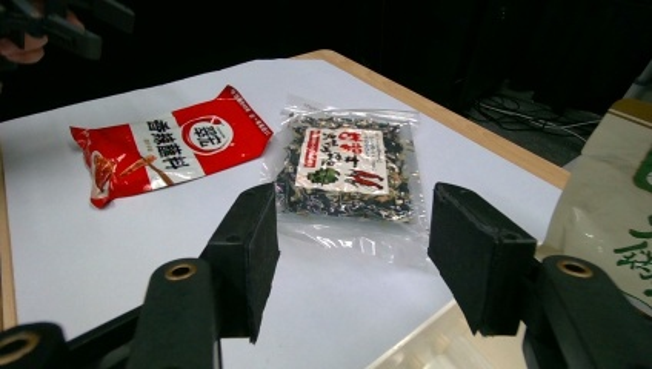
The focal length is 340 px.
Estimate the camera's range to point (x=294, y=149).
Approx. 39.9 cm.

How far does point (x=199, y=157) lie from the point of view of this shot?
Approx. 41.1 cm.

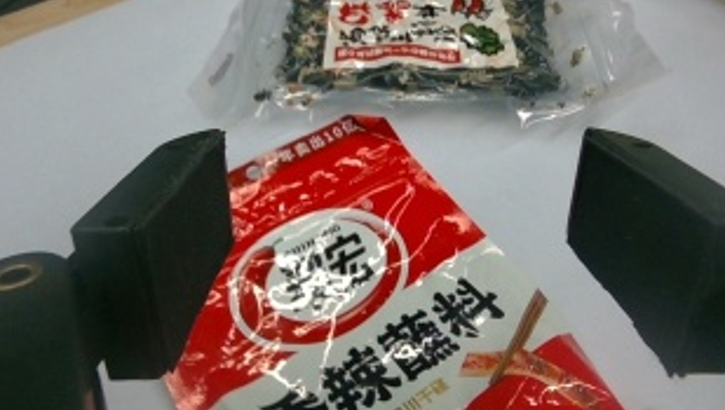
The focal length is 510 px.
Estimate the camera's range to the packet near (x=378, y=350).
Approx. 21.3 cm.

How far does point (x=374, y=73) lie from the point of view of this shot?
Approx. 29.8 cm.

